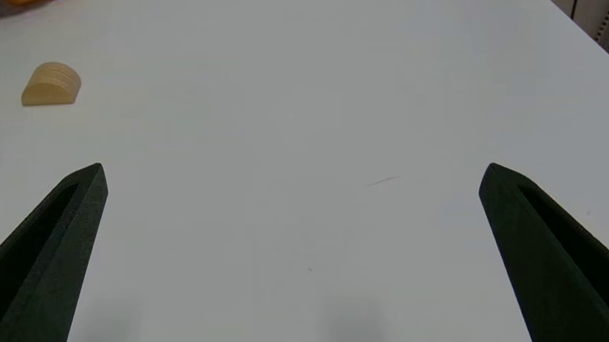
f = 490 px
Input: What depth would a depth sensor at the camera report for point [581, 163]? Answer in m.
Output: Seen from the camera, point [581, 163] lies at a depth of 0.323 m.
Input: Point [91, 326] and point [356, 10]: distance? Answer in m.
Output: Straight-line distance, point [91, 326] to point [356, 10]: 0.375 m.
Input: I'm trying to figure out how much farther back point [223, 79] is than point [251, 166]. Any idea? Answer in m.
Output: The additional distance from the camera to point [223, 79], beyond point [251, 166], is 0.073 m.
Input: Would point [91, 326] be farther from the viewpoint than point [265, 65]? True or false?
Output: False.
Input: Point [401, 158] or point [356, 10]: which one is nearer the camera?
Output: Checking point [401, 158] against point [356, 10], the one with less depth is point [401, 158].
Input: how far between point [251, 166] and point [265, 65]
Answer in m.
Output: The 3D distance between point [251, 166] and point [265, 65] comes to 0.122 m.
